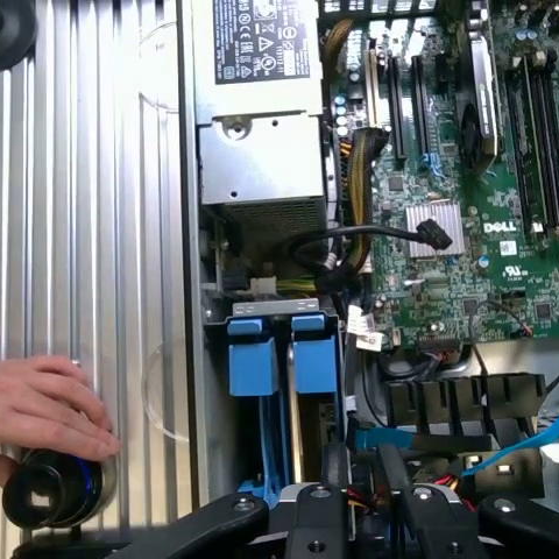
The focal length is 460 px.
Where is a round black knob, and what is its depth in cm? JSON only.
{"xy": [55, 489], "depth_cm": 33.7}
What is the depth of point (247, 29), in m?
0.245
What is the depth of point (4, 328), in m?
0.407
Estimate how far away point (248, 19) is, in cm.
24.6
